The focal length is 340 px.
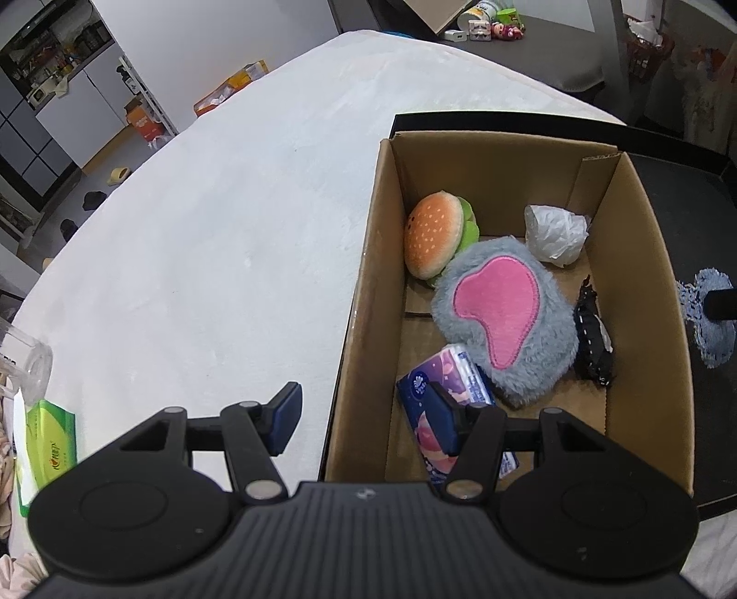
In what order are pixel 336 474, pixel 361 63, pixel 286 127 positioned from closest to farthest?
pixel 336 474 < pixel 286 127 < pixel 361 63

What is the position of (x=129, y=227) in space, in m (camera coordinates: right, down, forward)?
(-0.350, -0.119, 0.415)

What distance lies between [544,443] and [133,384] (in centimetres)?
34.5

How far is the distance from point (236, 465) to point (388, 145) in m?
0.181

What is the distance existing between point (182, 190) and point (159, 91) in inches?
44.63

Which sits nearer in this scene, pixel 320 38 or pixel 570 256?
pixel 570 256

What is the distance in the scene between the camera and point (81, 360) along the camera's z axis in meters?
0.321

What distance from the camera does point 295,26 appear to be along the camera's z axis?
113.5cm

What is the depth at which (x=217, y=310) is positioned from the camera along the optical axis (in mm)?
292

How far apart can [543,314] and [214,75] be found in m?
1.562

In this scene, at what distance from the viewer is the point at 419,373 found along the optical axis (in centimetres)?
17.4

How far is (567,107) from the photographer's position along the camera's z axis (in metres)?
0.300

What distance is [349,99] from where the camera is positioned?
40.7cm

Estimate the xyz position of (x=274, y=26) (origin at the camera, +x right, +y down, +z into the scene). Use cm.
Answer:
(-39.0, -123.7, 108.9)

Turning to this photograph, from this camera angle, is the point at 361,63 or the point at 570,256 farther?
the point at 361,63

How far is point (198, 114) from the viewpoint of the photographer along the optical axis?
102.5 centimetres

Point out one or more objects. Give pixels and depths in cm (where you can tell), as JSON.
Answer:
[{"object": "clear glass container", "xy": [32, 364]}, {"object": "cardboard box", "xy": [369, 295], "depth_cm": 14.9}, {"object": "green tissue pack", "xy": [49, 443]}]

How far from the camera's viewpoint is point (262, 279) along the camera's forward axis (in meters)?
0.294
